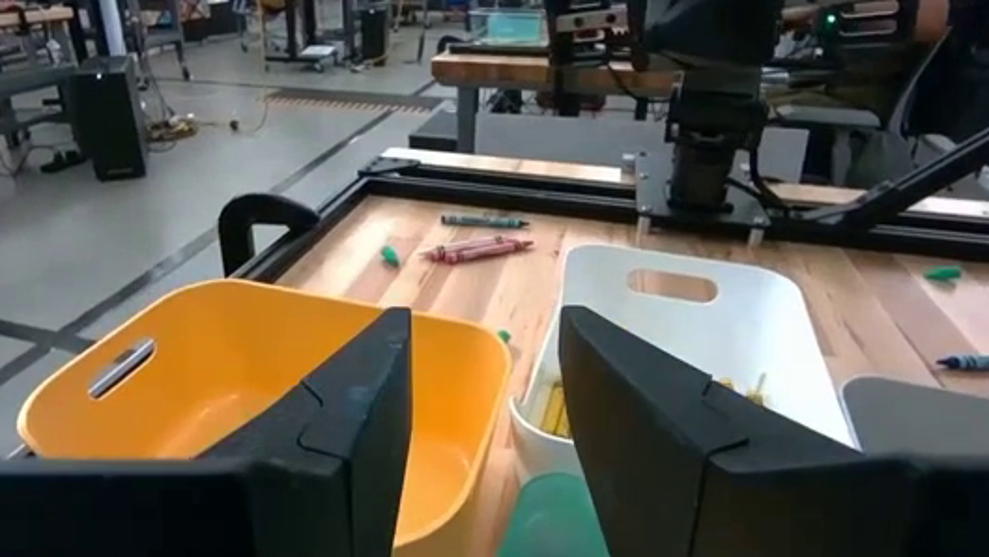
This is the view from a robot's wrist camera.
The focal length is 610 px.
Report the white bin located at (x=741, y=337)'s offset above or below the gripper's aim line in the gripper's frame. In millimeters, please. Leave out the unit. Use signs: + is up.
-141
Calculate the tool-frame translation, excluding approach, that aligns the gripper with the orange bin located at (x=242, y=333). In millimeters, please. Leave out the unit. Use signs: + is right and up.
-130, -130
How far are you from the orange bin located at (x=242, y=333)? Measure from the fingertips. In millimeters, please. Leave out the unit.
295
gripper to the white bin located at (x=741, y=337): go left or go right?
right
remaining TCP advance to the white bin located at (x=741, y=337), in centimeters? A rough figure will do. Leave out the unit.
25
